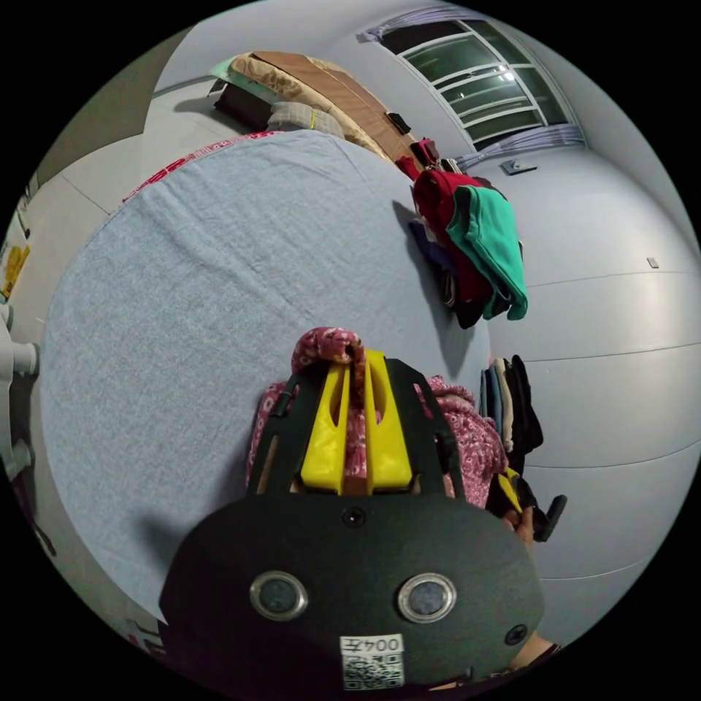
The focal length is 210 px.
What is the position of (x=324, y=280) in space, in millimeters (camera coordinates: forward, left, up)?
(235, 35, 94)

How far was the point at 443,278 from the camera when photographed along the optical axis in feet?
1.523

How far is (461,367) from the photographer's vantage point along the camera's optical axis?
1.860ft

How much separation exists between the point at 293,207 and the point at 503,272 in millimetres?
417

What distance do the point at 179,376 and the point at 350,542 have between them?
0.164m

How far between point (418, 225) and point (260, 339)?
1.427 ft

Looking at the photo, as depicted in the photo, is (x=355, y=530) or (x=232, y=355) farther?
(x=232, y=355)

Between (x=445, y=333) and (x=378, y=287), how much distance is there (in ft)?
0.885

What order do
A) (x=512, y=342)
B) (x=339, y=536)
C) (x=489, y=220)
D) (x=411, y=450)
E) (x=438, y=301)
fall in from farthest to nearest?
(x=512, y=342)
(x=438, y=301)
(x=489, y=220)
(x=411, y=450)
(x=339, y=536)

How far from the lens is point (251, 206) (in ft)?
0.551

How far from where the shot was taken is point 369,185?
1.053ft

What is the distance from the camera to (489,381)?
73.7cm

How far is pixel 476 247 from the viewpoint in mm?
345

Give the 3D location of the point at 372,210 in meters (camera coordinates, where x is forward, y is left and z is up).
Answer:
(0.318, -0.035, 0.269)

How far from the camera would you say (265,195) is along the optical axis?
7.01 inches

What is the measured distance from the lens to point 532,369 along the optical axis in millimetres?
959

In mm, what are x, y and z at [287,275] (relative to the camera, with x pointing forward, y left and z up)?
(201, 70, 88)

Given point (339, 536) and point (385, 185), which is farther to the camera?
point (385, 185)

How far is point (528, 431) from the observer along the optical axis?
57.0 centimetres

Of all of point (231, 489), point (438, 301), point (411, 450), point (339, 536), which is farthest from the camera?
point (438, 301)

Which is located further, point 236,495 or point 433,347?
point 433,347

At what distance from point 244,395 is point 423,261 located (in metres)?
0.461

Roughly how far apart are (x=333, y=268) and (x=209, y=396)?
0.201 metres
